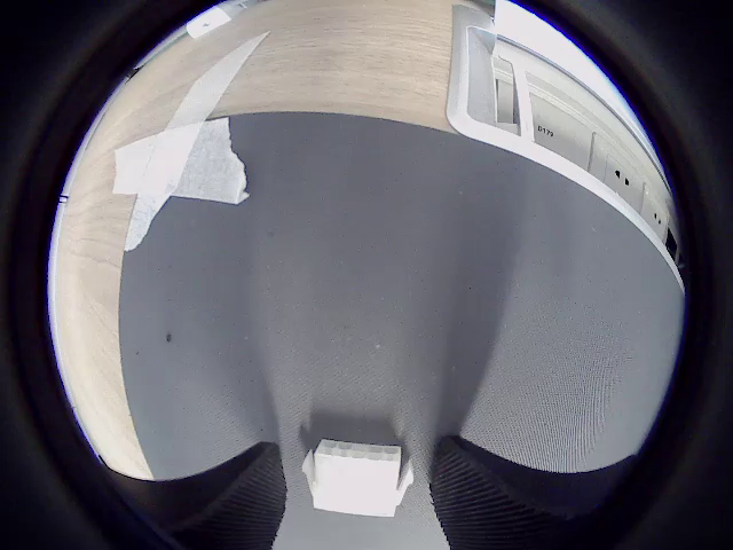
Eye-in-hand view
Prompt: Along the viewing direction, how far away is the terminal?
Response: 6.9 cm

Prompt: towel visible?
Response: Nope

Prompt: Tell me the distance from the camera to the spot at pixel column 522, row 392.
Response: 7.5 cm

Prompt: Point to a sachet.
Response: This image doesn't seem to have a sachet in it.

Prompt: Estimate depth: the spot at pixel column 593, row 276.
Response: 7.3 cm

